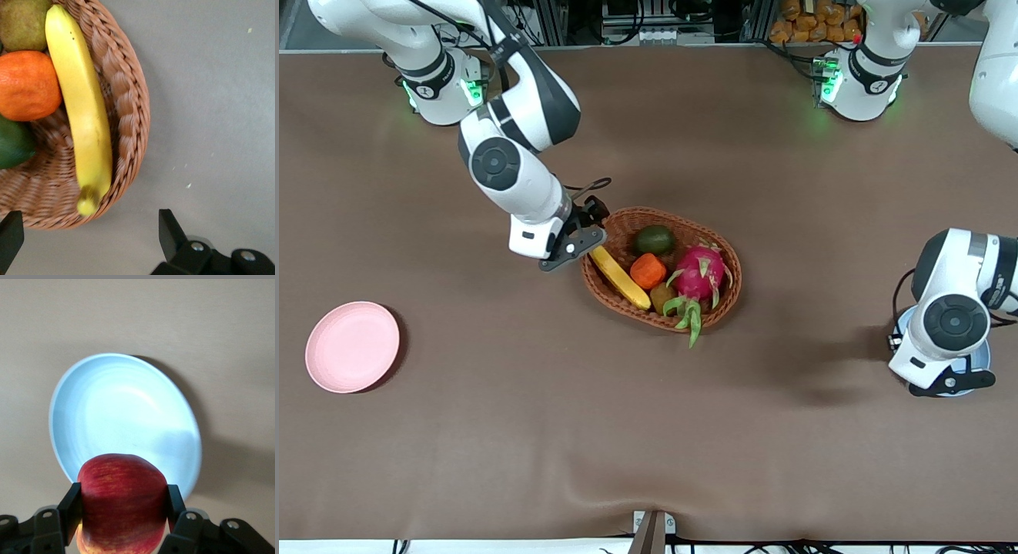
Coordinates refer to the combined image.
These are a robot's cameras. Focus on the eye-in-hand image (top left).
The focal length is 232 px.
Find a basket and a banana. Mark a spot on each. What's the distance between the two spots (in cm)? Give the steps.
Basket: pixel (122, 90), depth ≈ 22.4 cm
Banana: pixel (81, 107), depth ≈ 22.7 cm
Offset across the image ≈ 4.3 cm
Depth offset = 22.7 − 22.4 = 0.3 cm
Total distance = √(offset across the image² + depth offset²) = √(4.3² + 0.3²) = 4.3 cm
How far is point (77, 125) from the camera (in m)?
0.229
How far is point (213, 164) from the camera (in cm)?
26.6
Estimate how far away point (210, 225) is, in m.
0.278
